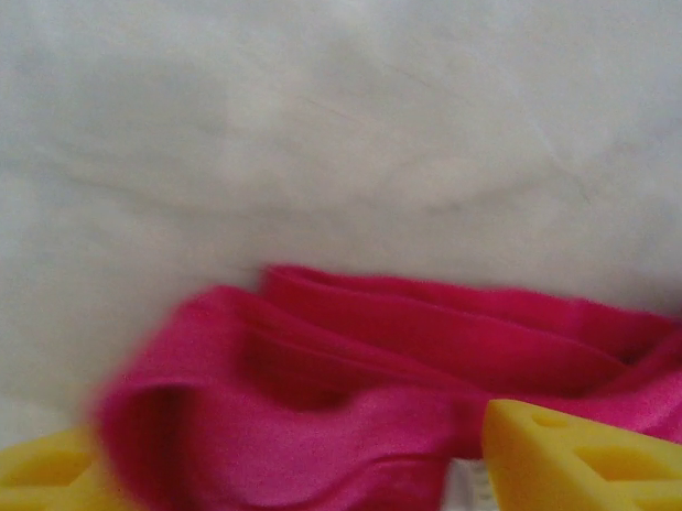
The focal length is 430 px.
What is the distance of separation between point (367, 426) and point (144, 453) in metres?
0.048

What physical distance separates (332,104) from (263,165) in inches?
0.75

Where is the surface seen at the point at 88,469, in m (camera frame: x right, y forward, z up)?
(-0.039, 0.064, -0.033)

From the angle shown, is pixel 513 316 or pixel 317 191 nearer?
pixel 317 191

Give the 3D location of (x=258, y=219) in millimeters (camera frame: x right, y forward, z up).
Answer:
(-17, 89, 7)

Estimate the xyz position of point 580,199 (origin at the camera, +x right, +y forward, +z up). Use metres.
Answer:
(0.069, 0.125, 0.016)

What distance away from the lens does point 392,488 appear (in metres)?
0.108

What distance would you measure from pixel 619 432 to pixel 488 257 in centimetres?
5.3

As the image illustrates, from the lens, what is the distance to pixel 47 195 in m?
0.073

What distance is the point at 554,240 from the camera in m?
0.125

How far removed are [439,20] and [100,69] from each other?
0.068m

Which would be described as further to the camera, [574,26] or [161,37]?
[574,26]

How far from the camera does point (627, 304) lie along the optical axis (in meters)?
0.147

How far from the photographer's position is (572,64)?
11.1 cm

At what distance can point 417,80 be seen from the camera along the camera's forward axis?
0.312 feet

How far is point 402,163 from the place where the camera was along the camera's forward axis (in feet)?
0.325

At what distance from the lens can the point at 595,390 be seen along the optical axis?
0.128 metres

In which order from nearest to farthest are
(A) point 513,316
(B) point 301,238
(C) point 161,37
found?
1. (C) point 161,37
2. (B) point 301,238
3. (A) point 513,316

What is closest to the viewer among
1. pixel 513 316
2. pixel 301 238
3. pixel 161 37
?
pixel 161 37

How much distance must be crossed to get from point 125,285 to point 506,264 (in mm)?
95

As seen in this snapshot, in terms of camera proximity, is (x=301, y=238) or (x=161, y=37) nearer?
(x=161, y=37)

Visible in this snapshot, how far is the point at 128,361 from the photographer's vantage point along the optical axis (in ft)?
0.279

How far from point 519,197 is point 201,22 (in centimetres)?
8.6
